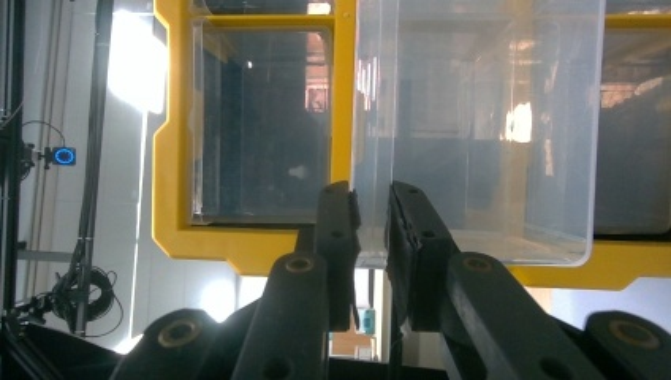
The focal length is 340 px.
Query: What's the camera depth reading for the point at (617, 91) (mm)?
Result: ~193 millimeters.
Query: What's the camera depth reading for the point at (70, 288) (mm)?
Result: ~1629 millimeters.
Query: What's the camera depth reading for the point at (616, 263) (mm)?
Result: ~182 millimeters.
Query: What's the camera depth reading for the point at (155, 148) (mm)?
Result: ~191 millimeters.
